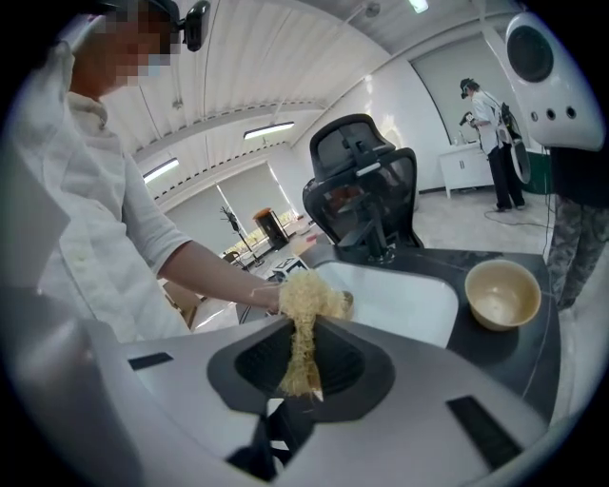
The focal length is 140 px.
### I need to know: is the point at (x=194, y=162) over 4000 millimetres from the camera?
No.

### Range to the point at (x=317, y=342) (mm)?
It's roughly 96 millimetres from the lens.

### Is the office chair seen at (x=366, y=200) or the scrubber seen at (x=307, y=305) the nearer one?
I'd say the scrubber.

### Camera-to-point at (x=208, y=311) range (mm)?
The camera is 2461 millimetres from the point at (x=208, y=311).

